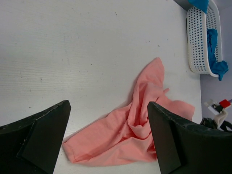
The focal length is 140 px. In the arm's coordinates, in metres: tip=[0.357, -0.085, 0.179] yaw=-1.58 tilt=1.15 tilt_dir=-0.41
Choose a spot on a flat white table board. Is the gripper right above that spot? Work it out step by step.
Flat white table board: at (72, 54)
Going straight down, the gripper lands at: (55, 104)
Error right in the image: about 0.028 m
Error up in the image: about 0.103 m
Image right, in the arm's axes = (cos(yaw), sin(yaw)) = (cos(-1.58), sin(-1.58)) = (-0.009, -1.000)
Image up, in the arm's axes = (-sin(yaw), cos(yaw)) = (1.000, -0.009)
Move = error right * image right + error up * image up = 0.028 * (-0.009, -1.000) + 0.103 * (1.000, -0.009) = (0.103, -0.029) m
New position = tip + move = (0.357, -0.085) + (0.103, -0.029) = (0.460, -0.114) m
Distance to move = sqrt(0.103^2 + (-0.029)^2) = 0.107 m
Lined up (within 0.02 m)? 0.107 >= 0.02, so no
